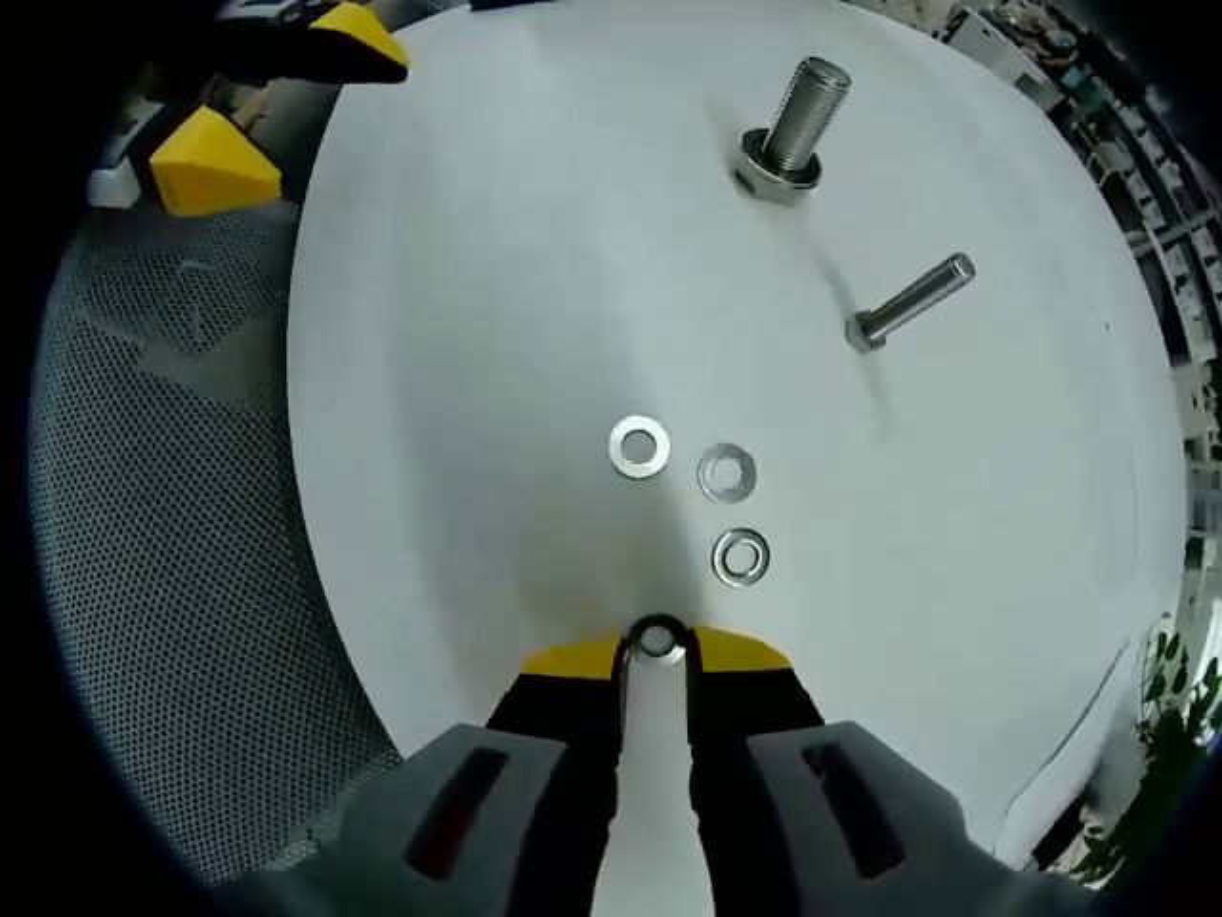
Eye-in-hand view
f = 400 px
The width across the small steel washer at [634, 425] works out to 19mm.
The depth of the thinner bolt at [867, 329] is 129mm.
